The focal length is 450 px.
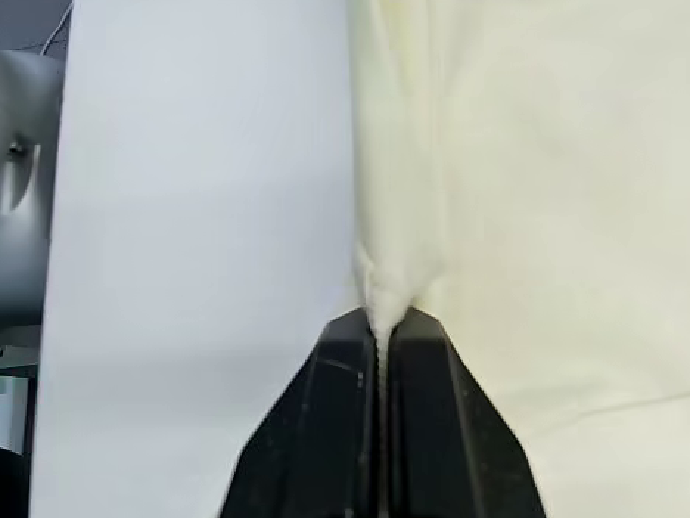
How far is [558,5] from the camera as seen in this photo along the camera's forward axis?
0.417 feet

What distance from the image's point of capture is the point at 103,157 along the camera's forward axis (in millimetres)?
146

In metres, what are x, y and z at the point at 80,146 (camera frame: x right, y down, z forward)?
(-0.081, -0.034, 0.150)

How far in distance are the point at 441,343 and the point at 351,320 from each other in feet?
0.057

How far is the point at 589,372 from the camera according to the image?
0.093 meters

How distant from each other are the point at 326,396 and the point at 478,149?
79 millimetres

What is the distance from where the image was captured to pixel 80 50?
0.161m

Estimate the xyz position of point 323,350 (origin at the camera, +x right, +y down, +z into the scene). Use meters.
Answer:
(-0.003, 0.015, 0.071)

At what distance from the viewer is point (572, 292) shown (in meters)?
0.098

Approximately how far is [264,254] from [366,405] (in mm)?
68

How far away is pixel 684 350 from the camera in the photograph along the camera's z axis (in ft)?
0.303

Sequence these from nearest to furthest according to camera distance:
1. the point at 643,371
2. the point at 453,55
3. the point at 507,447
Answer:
1. the point at 507,447
2. the point at 643,371
3. the point at 453,55

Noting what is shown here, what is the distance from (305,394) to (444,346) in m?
0.023

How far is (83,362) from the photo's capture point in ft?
0.413

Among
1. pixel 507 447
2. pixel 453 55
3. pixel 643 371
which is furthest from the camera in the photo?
pixel 453 55

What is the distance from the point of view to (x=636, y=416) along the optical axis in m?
0.091

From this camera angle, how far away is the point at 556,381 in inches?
3.68

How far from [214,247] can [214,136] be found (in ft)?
0.114

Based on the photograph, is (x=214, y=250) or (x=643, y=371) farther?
(x=214, y=250)

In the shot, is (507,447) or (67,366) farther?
(67,366)

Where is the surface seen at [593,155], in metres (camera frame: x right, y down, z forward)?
(0.063, -0.026, 0.110)

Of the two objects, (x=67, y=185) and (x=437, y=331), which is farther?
(x=67, y=185)

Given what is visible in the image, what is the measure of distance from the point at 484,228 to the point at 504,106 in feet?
0.118
